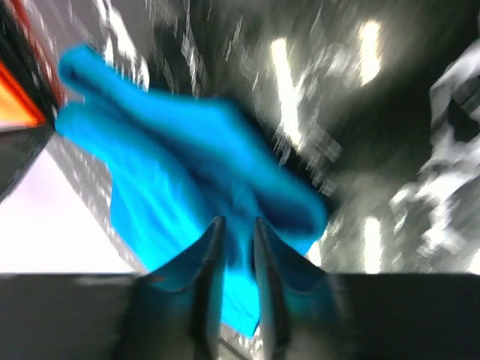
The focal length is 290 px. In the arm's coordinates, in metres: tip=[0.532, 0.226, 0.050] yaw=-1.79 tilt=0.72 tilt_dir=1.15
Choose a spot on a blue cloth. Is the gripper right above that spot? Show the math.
Blue cloth: at (187, 163)
Where the gripper would land: (272, 191)
Offset right in the picture: about -0.066 m
Offset up in the picture: about -0.009 m (measured in the arm's xy plane; from this camera angle, the point appears above the landing spot)
Picture right, in the arm's axes = (cos(yaw), sin(yaw)) = (cos(-1.79), sin(-1.79)) = (-0.217, -0.976)
Picture up, in the arm's axes = (-sin(yaw), cos(yaw)) = (0.976, -0.217)
Move = offset right * picture right + offset up * picture up = -0.066 * (-0.217, -0.976) + (-0.009) * (0.976, -0.217) = (0.006, 0.066) m
Target = tip + move = (0.532, 0.226) + (0.006, 0.066) = (0.538, 0.292) m
Distance to move = sqrt(0.006^2 + 0.066^2) = 0.066 m
Lined up (within 0.02 m)? 0.066 >= 0.02, so no
